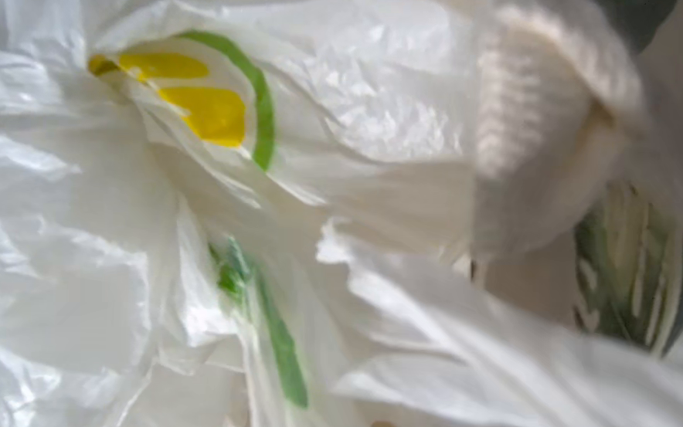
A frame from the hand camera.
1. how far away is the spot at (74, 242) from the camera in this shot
About 13.1cm
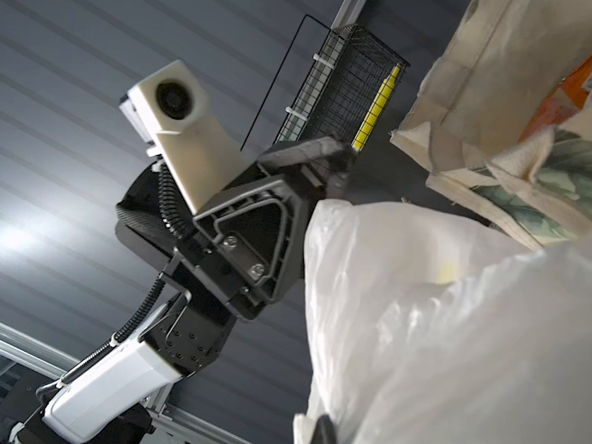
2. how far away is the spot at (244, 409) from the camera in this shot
About 82.3cm
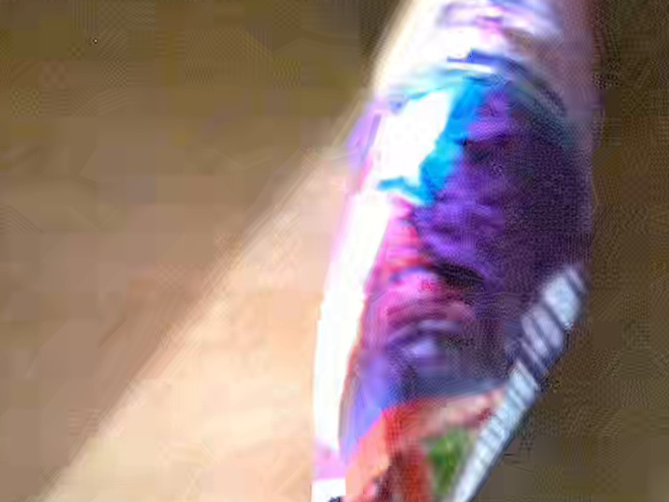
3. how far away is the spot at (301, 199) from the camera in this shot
About 19.4cm
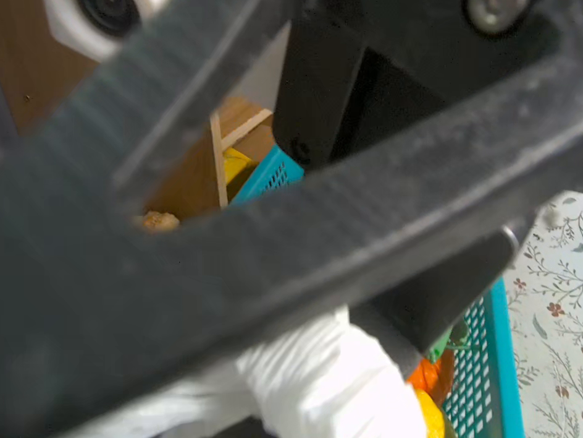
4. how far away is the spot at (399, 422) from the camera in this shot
About 6.9cm
